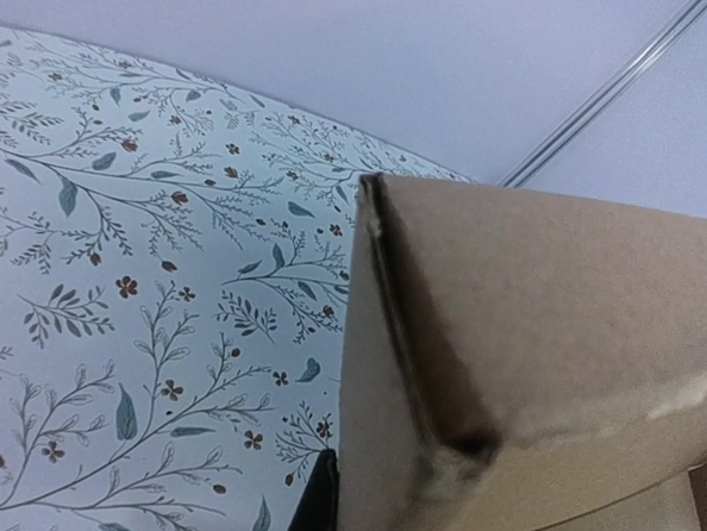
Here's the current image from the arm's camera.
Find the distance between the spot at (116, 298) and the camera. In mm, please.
243
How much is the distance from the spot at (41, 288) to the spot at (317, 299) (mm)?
228
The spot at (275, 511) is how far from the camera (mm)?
224
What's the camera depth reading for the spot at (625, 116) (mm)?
675
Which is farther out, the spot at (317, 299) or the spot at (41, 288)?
spot at (317, 299)
